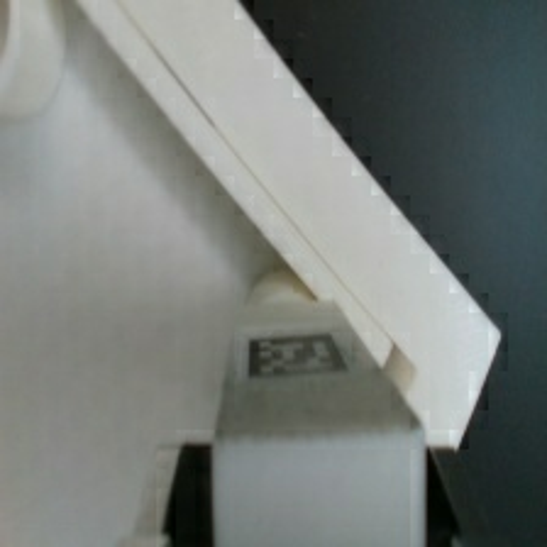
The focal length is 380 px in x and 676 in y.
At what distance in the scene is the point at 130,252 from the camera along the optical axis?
0.483 ft

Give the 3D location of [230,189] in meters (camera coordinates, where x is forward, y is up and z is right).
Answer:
(0.120, 0.014, -0.015)

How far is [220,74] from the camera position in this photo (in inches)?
4.61

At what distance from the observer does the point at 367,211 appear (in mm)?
120

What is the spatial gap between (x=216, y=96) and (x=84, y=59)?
0.059 m

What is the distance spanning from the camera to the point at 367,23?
143 mm

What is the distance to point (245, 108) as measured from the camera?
11.8 cm

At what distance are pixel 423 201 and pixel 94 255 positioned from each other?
12.7cm

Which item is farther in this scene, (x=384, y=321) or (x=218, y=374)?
(x=218, y=374)

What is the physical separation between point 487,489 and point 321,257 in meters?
0.096

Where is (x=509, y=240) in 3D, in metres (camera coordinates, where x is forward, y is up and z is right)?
(0.150, 0.006, 0.090)

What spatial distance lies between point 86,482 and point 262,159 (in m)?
0.104

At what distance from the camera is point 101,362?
151mm

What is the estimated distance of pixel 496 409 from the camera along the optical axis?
15.6 cm

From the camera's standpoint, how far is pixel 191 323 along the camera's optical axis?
0.149 meters

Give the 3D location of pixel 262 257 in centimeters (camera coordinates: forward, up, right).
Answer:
(14.6, 0.2, -0.6)

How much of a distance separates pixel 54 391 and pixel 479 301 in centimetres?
16.8

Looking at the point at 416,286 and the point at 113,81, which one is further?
the point at 113,81

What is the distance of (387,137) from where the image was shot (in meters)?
0.147

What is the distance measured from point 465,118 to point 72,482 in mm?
173

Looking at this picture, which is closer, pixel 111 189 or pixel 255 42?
pixel 255 42
